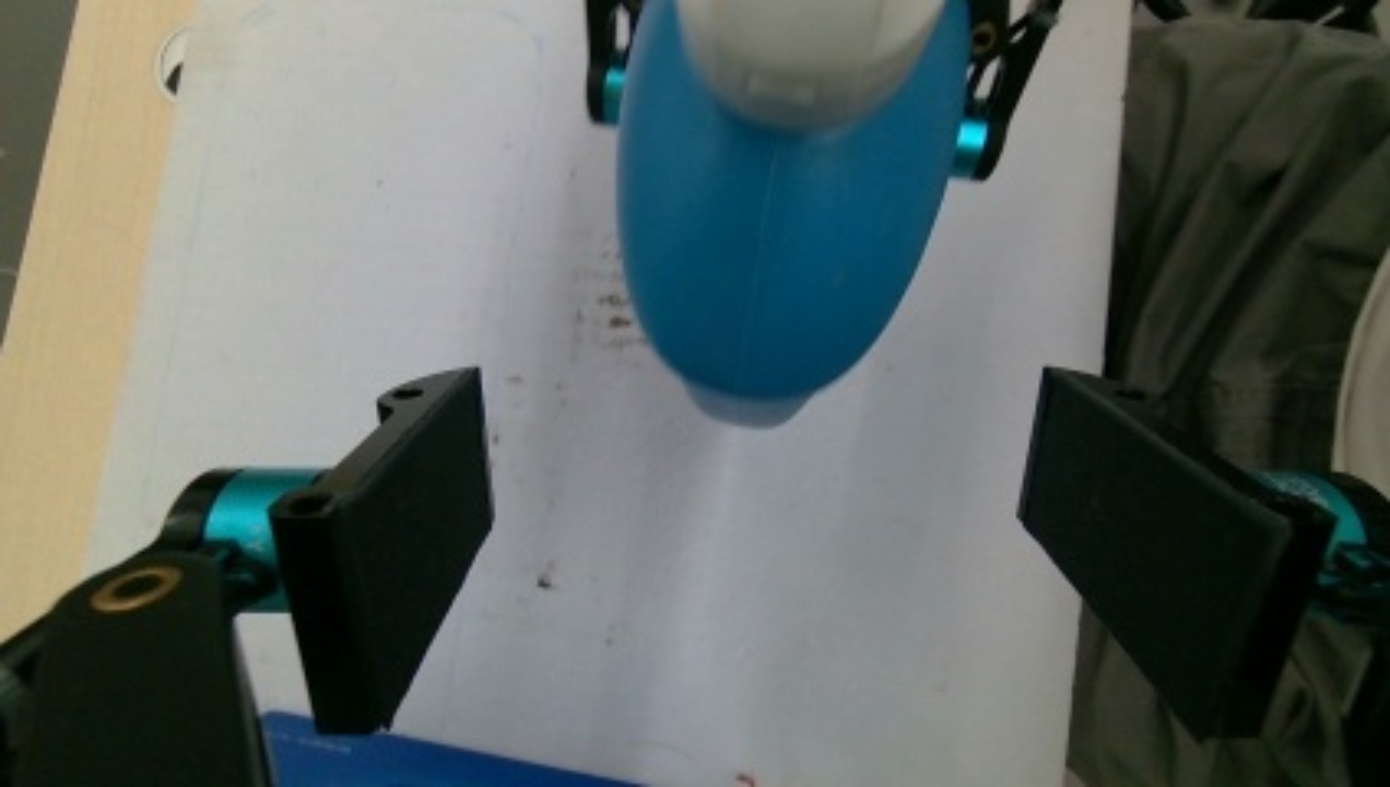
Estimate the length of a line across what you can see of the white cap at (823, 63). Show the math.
Actual size: about 2.5 cm
Opposite edges: (696, 63), (913, 63)
Apparent size = 913 - 696 = 217 px
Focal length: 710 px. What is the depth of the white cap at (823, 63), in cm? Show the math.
Distance from the camera = focal length * actual size / apparent size = 710 * 2.5 / 217 = 8.2 cm
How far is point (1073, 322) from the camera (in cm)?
35.1
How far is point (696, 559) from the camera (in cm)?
35.1
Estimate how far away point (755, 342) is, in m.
0.109
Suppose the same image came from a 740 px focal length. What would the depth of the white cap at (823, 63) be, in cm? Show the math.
Distance from the camera = focal length * actual size / apparent size = 740 * 2.5 / 217 = 8.5 cm
